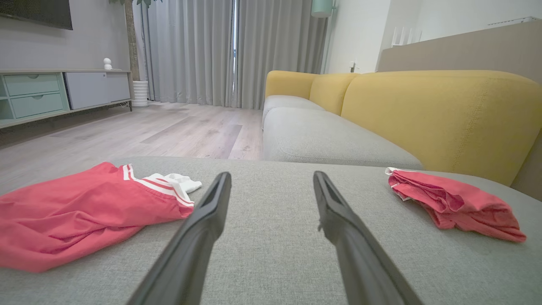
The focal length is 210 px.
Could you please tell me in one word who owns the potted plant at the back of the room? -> Unknown
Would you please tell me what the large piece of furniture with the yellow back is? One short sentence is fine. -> It is a sofa.
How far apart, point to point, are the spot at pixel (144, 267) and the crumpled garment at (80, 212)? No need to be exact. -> About 0.1 m.
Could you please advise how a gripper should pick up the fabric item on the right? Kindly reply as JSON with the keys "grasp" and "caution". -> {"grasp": "Pinch a raised fold of the fabric between the fingers and lift slowly.", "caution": "Avoid pressing hard into the cushioned surface below."}
